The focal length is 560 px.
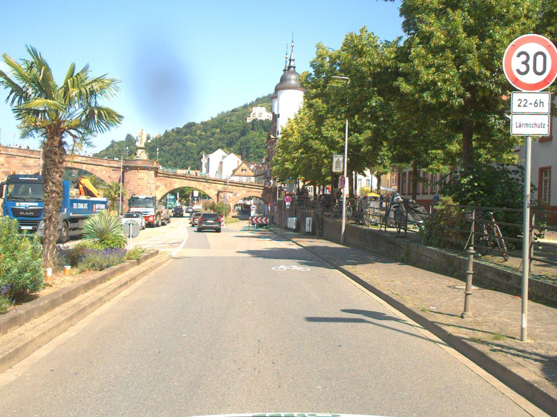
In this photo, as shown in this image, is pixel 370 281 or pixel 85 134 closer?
pixel 85 134

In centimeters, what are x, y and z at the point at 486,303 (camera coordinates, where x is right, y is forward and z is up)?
(313, 853, -136)

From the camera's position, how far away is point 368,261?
631 inches

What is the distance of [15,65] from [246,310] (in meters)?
5.67

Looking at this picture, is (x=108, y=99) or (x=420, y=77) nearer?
(x=108, y=99)

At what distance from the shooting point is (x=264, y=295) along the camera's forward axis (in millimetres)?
9875

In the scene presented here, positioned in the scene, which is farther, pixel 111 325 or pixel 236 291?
pixel 236 291

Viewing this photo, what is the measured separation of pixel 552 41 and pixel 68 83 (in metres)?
7.55

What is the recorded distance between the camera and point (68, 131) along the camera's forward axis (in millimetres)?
10096

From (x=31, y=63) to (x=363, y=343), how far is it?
7959 mm

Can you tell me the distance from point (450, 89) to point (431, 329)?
6.42 meters

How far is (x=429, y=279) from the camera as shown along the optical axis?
38.3ft

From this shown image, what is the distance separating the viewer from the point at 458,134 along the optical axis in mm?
17626

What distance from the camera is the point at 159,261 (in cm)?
1521

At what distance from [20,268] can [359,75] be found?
10.1 metres

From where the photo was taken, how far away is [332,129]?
1075 inches

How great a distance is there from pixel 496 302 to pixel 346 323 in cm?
267

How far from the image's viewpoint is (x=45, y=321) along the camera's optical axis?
22.1ft

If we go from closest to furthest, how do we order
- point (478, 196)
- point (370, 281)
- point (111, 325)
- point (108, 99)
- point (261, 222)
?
point (111, 325) < point (108, 99) < point (370, 281) < point (478, 196) < point (261, 222)

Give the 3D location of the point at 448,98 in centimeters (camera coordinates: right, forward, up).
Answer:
(368, 1221, 227)

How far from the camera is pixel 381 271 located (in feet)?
43.5

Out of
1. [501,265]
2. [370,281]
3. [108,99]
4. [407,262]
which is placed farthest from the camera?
[407,262]

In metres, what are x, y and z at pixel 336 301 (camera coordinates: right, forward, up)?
(0.96, 9.38, -1.47)
